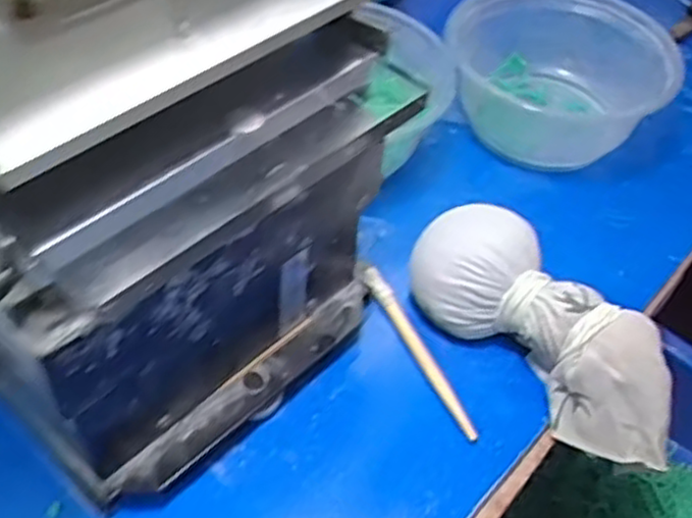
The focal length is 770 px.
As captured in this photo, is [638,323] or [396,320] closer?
[638,323]

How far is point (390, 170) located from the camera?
441mm

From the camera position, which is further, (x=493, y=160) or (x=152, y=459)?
(x=493, y=160)

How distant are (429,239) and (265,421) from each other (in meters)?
0.115

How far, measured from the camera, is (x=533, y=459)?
34.2 centimetres

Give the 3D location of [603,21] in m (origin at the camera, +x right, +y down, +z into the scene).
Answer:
(0.164, -0.151, 0.486)

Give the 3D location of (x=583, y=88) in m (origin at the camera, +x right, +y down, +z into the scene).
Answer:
(0.156, -0.112, 0.501)

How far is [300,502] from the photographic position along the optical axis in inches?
12.64

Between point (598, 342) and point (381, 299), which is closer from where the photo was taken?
point (598, 342)

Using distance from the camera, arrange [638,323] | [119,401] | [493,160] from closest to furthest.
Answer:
[119,401]
[638,323]
[493,160]

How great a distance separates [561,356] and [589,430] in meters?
0.035

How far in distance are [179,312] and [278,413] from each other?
99 millimetres

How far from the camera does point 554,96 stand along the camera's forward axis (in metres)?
0.508

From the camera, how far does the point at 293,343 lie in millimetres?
357

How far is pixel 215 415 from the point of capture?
1.076 feet

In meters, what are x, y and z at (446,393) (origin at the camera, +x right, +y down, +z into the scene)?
(0.047, 0.062, 0.356)

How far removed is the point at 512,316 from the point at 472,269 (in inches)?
1.17

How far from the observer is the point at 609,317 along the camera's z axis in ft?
1.121

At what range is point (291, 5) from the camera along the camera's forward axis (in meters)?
0.261

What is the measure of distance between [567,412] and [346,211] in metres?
0.135

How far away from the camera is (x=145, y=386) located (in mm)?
289

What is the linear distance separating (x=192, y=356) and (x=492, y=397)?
14.3cm

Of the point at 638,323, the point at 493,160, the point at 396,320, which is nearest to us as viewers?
the point at 638,323
